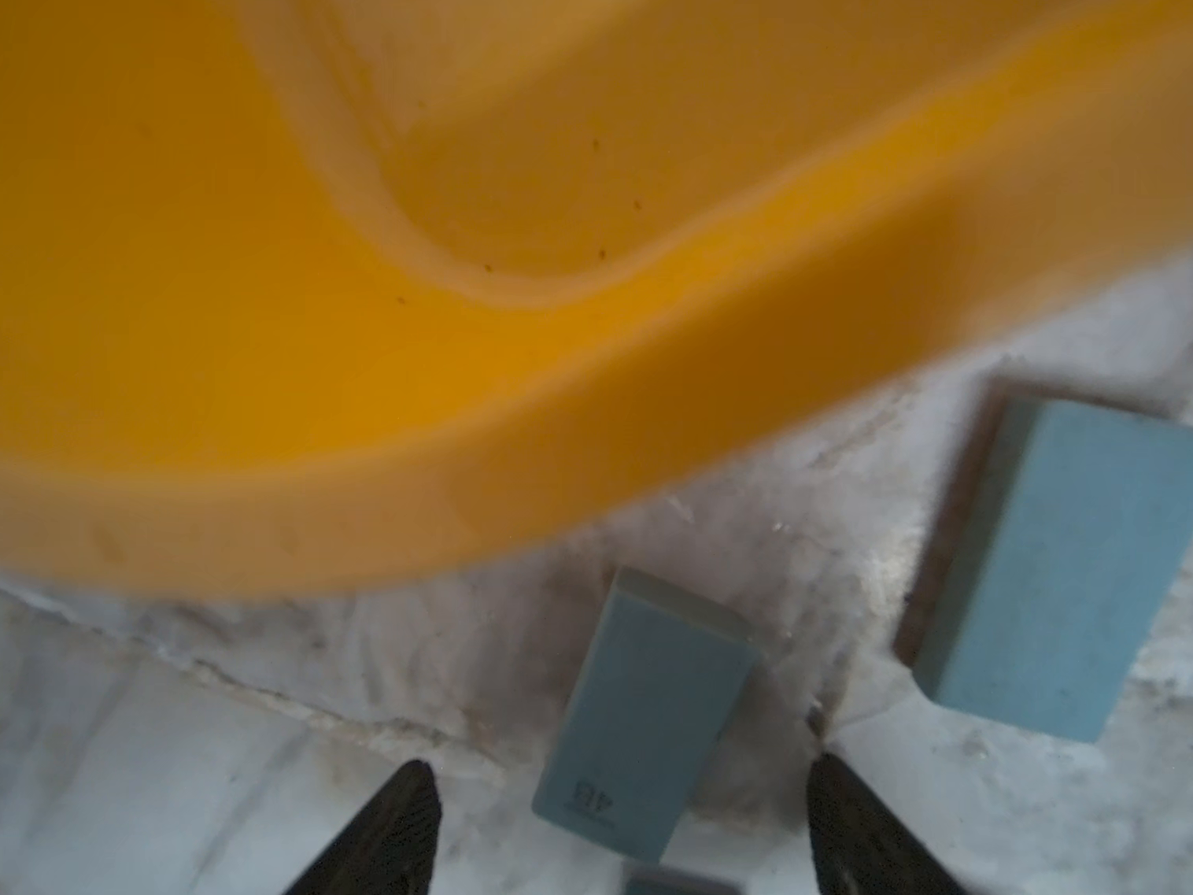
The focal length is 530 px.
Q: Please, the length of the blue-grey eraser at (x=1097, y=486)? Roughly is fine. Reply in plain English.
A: A ruler laid along the blue-grey eraser at (x=1097, y=486) would read about 43 mm.
